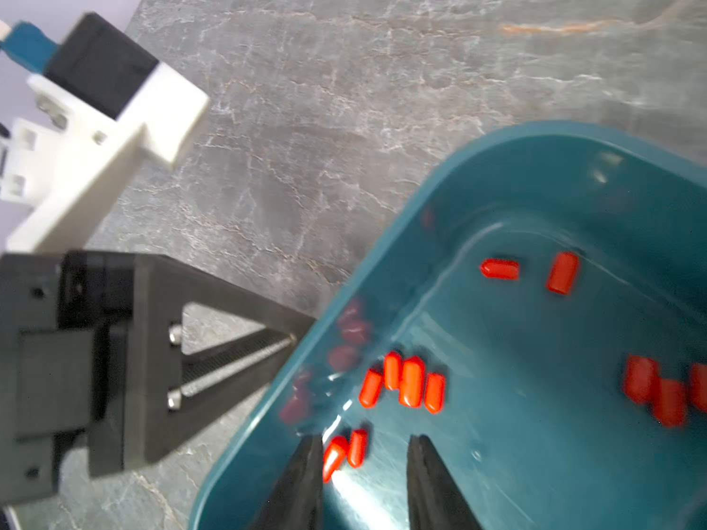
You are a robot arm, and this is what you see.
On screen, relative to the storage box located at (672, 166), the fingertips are lower.
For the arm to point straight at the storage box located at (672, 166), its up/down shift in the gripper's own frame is 0.07 meters up.
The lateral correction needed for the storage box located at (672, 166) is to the right.
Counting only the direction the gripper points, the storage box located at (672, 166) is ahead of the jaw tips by 0.04 meters.
